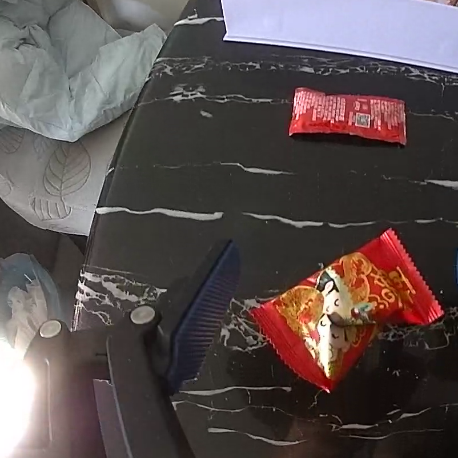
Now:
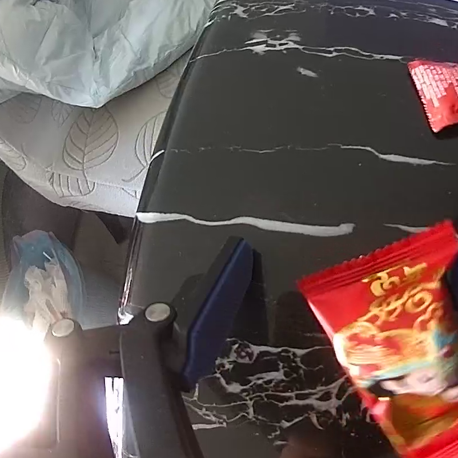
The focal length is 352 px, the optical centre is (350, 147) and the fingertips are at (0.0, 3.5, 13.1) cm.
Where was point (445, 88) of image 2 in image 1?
[307, 108]
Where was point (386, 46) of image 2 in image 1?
[262, 92]
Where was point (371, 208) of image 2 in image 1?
[234, 202]
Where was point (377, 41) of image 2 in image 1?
[257, 89]
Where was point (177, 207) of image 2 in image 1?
[120, 204]
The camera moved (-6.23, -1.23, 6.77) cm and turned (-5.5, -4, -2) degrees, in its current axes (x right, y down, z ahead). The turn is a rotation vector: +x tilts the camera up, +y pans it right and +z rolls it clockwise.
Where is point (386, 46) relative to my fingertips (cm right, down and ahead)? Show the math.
Same point in image 1: (262, 92)
Lens distortion: small
Without the rotation = (262, 92) rotated by (5.5, 4, 2) degrees = (289, 55)
Parallax in x = 289 − 386 = -97 px
Pixels from centre = 289 − 350 = -61 px
Depth = (focal length × move right − pixels from centre × move ahead) ÷ parallax = (352 × (-6.23) − (-61) × 6.77) ÷ (-97) = (-2192.96 − (-412.97)) ÷ (-97) = -1779.99 ÷ (-97) = 18.4 cm
Right of the camera = (x − centre x) × depth ÷ focal length = (386 − 350) × 18.4 ÷ 352 = 1.9 cm
Down from the camera = (y − centre y) × depth ÷ focal length = (46 − 147) × 18.4 ÷ 352 = -5.3 cm
From the fingertips = (right, down, depth) − fingertips = (1.9, -5.3, 18.4) − (0.0, 3.5, 13.1) = (1.9, -8.8, 5.3) cm
If I closed now, would that point be between the fingertips? no
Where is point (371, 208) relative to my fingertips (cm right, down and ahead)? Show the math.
Same point in image 1: (234, 202)
Lens distortion: small
Without the rotation = (234, 202) rotated by (5.5, 4, 2) degrees = (260, 164)
Parallax in x = 260 − 371 = -111 px
Pixels from centre = 260 − 350 = -90 px
Depth = (focal length × move right − pixels from centre × move ahead) ÷ parallax = (352 × (-6.23) − (-90) × 6.77) ÷ (-111) = (-2192.96 − (-609.3)) ÷ (-111) = -1583.66 ÷ (-111) = 14.3 cm
Right of the camera = (x − centre x) × depth ÷ focal length = (371 − 350) × 14.3 ÷ 352 = 0.9 cm
Down from the camera = (y − centre y) × depth ÷ focal length = (208 − 147) × 14.3 ÷ 352 = 2.5 cm
From the fingertips = (right, down, depth) − fingertips = (0.9, 2.5, 14.3) − (0.0, 3.5, 13.1) = (0.9, -1.0, 1.2) cm
If I closed now, would that point be between the fingertips? maybe
